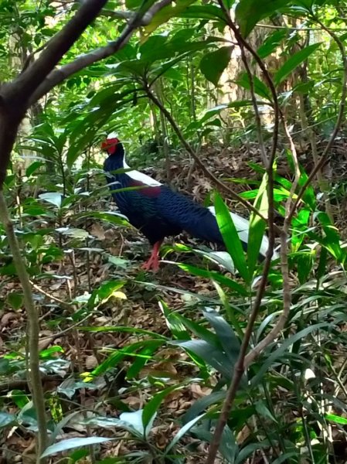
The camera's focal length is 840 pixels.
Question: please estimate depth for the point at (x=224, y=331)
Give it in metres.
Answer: Close to 1.77 metres.

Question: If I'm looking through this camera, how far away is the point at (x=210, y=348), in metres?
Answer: It's roughly 1.75 metres from the lens.

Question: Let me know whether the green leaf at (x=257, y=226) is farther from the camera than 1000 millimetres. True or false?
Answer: true

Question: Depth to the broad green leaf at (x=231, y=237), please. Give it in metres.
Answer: It's about 1.90 metres away.

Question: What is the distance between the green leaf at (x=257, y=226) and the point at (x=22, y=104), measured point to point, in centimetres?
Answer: Looks like 76 centimetres.

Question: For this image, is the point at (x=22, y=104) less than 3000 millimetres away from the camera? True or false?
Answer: true

